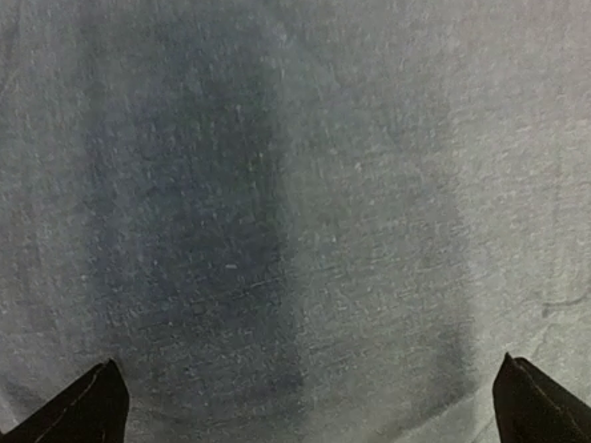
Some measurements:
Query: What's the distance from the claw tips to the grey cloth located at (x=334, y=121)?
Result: 7.0 centimetres.
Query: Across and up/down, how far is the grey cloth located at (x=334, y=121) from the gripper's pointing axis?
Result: 0.7 centimetres to the right, 4.6 centimetres up.
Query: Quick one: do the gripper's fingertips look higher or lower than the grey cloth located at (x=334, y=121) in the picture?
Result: Lower.
